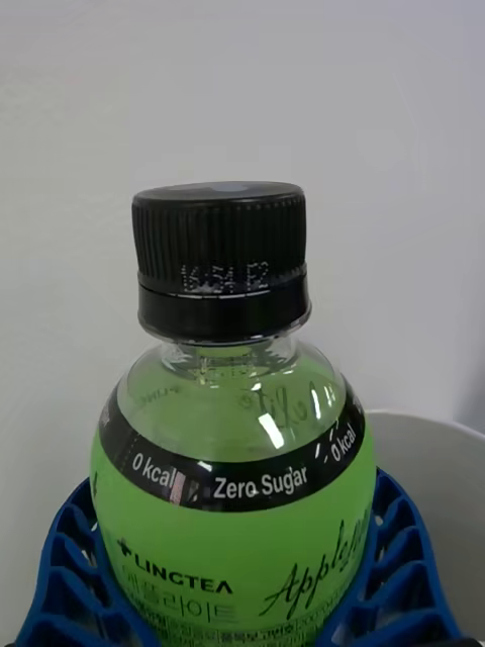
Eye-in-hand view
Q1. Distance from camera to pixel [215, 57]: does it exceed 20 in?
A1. no

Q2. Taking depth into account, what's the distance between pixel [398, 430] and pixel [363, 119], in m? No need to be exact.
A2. Close to 0.28 m.

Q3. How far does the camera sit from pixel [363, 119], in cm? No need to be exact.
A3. It's roughly 28 cm from the lens.

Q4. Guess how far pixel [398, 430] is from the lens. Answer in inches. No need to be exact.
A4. That's 15 in.

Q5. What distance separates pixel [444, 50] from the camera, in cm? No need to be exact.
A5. 32 cm from the camera.

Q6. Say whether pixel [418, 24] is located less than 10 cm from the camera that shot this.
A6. no

